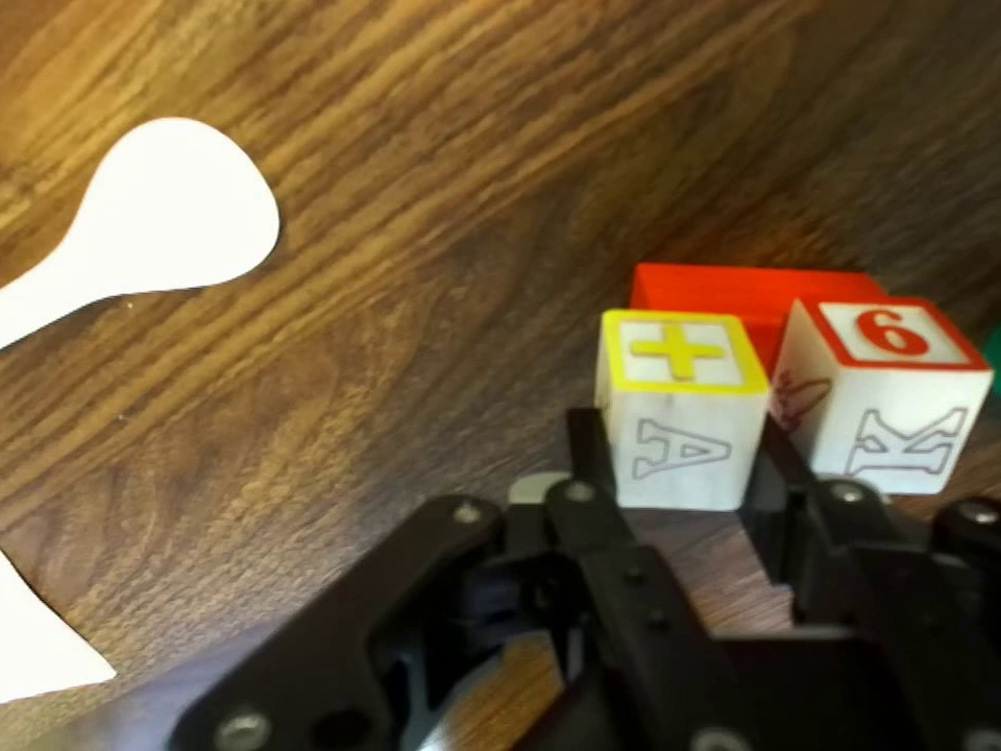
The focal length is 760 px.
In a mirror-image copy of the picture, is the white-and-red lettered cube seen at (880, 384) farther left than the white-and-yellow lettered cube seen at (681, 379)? Yes
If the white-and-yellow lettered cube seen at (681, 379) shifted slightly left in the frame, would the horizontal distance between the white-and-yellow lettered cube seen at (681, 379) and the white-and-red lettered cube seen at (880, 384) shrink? No
